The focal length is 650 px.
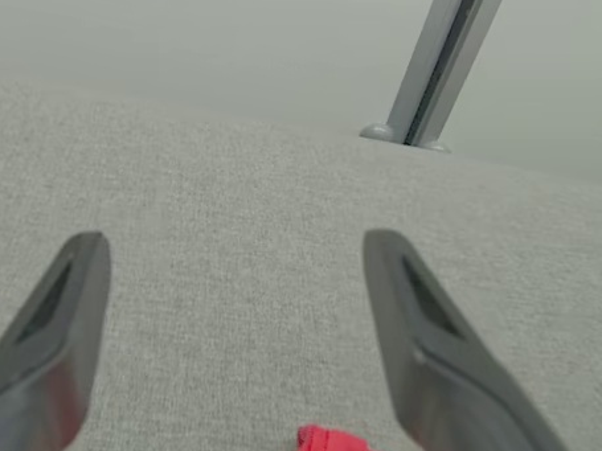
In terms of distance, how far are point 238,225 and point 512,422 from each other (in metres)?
0.23

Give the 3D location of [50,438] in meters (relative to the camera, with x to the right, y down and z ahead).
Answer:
(-0.030, 0.026, 0.077)

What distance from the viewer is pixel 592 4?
2.225 feet

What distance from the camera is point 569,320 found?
29.9cm

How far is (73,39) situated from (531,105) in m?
0.52

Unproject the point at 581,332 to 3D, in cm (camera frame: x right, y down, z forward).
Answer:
(12.5, 4.7, 29.5)

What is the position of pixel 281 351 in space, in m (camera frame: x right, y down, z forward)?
(-0.007, 0.046, 0.239)

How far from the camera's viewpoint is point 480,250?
0.33 m

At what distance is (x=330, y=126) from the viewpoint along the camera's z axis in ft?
2.50

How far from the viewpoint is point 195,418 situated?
0.679 feet

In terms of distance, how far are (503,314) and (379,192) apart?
0.10m

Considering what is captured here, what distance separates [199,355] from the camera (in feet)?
0.75

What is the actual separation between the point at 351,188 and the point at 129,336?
170 millimetres

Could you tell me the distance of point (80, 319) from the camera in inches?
3.33

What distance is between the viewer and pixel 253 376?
22.6cm

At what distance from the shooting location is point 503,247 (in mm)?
340
